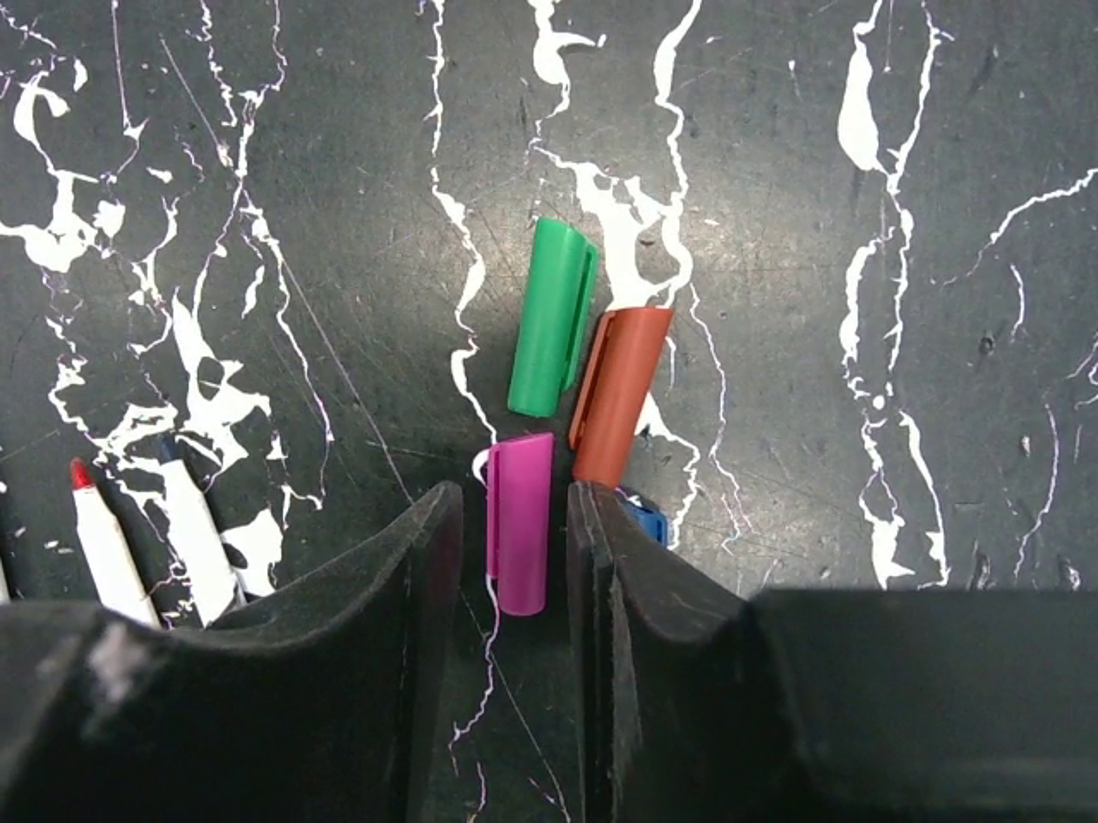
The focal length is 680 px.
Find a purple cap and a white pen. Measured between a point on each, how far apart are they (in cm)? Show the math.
Purple cap: at (520, 463), depth ~ 15.0 cm
White pen: at (120, 587), depth ~ 15.6 cm
Difference in the image plane ~ 9.8 cm
Depth difference = 15.6 - 15.0 = 0.6 cm
Straight-line distance = sqrt(difference in the image plane**2 + depth difference**2) = sqrt(9.8**2 + 0.6**2) = 9.8 cm
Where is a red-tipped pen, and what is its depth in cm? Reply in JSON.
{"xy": [81, 479], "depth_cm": 15.4}
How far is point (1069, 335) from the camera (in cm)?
15.5
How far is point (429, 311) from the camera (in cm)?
15.4
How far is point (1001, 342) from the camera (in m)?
0.155
